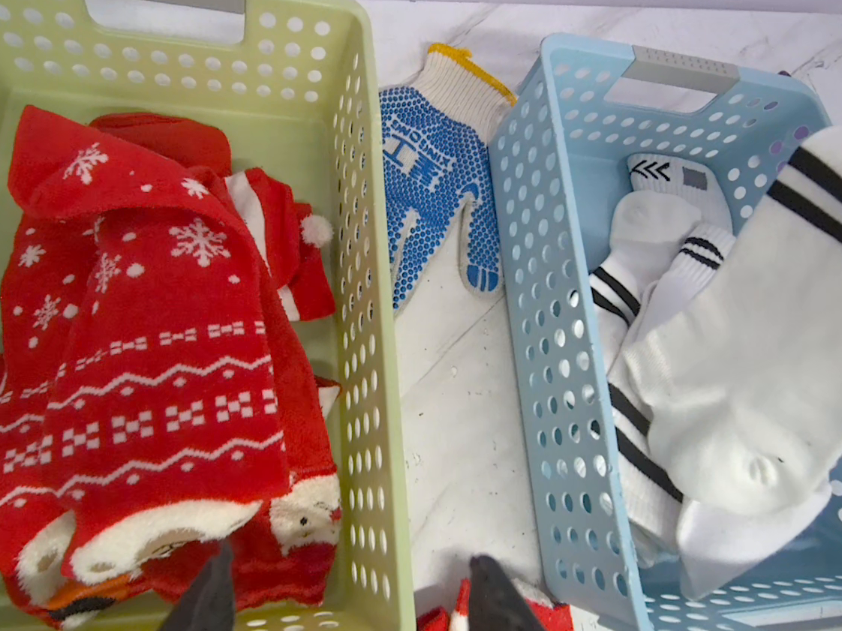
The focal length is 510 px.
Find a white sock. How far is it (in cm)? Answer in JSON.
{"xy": [672, 175], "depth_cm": 36.9}
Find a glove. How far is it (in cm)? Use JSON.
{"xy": [442, 112], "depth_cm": 35.6}
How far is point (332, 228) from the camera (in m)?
0.29
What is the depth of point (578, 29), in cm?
43.0
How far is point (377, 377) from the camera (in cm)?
21.4
